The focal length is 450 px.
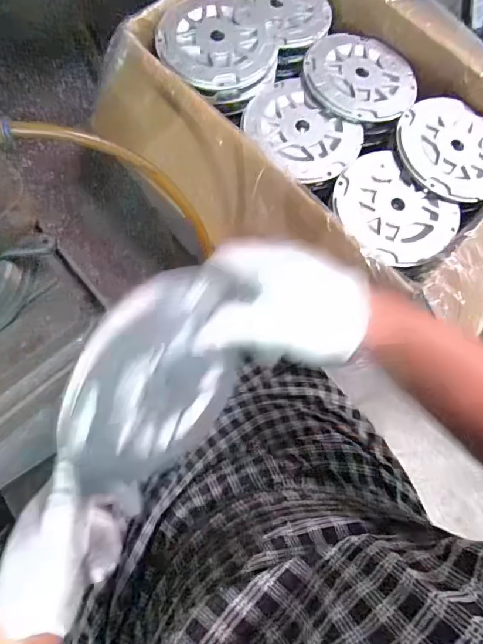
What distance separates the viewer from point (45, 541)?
32.3 centimetres

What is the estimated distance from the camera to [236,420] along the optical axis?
23.13 inches

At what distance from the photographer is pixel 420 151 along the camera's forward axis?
1.656 ft

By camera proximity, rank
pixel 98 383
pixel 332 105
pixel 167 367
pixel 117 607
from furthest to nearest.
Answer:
pixel 332 105, pixel 117 607, pixel 167 367, pixel 98 383

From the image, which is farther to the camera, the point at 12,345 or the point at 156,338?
the point at 12,345

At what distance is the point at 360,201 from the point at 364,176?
34 mm

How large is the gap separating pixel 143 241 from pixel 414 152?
0.383m

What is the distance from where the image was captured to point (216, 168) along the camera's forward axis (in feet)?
1.666

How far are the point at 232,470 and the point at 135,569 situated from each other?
14.4cm

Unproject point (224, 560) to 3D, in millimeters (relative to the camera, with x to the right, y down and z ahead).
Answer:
(-13, 182, 347)

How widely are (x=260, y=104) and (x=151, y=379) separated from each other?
15.21 inches

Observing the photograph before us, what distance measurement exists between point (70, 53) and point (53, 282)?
420 millimetres

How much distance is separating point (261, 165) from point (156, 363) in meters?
0.286

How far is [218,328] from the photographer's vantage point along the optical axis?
295 millimetres

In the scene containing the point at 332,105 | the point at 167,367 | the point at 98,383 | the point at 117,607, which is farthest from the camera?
the point at 332,105

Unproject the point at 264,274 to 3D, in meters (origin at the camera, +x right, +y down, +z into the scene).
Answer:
(0.015, -0.031, 0.296)

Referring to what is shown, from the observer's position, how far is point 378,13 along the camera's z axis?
0.548 meters

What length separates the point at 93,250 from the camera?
0.684m

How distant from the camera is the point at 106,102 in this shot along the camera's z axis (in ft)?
1.765

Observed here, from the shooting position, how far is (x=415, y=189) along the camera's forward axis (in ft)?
1.645

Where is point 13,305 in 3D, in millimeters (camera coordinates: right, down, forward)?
(-278, -20, 553)

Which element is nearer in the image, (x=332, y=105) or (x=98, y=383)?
(x=98, y=383)

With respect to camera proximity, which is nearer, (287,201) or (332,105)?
(287,201)
